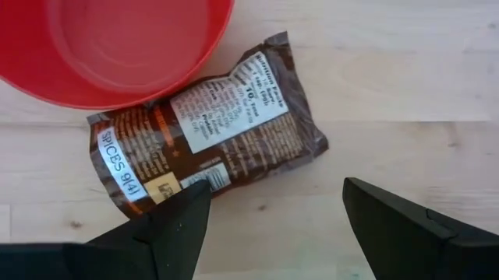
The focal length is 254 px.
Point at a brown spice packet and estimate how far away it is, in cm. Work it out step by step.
Pixel: (210, 127)
Opposite edges: (103, 181), (304, 93)
Size in the image = √((304 − 103)² + (181 − 93)²) = 219 px
True size ≈ 11.6 cm
Depth = focal length × true size ÷ size in the image = 254 × 11.6 ÷ 219 = 13.5 cm
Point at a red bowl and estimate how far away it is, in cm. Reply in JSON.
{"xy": [125, 46], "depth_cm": 14.2}
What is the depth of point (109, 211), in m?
0.143
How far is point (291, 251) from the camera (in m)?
0.156
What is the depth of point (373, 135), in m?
0.163
